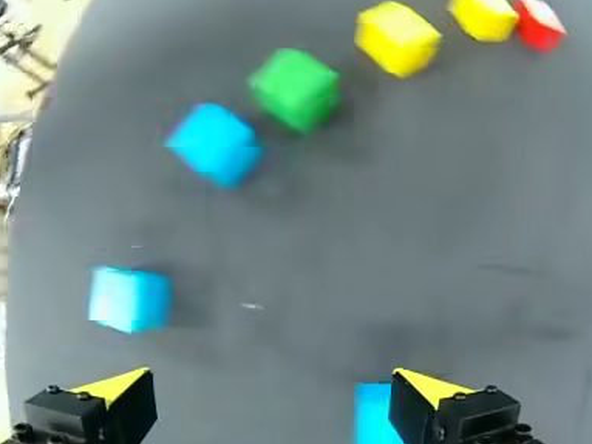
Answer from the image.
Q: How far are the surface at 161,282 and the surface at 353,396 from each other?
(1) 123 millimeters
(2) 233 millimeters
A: (1)
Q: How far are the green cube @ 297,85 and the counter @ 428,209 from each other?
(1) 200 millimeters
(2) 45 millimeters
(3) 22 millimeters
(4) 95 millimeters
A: (4)
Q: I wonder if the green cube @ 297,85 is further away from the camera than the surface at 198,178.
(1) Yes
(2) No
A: (2)
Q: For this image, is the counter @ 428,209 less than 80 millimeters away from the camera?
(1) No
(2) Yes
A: (1)
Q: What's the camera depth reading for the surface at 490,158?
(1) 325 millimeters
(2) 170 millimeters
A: (2)
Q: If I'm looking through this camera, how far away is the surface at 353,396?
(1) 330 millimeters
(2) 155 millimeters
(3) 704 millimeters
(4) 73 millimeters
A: (2)
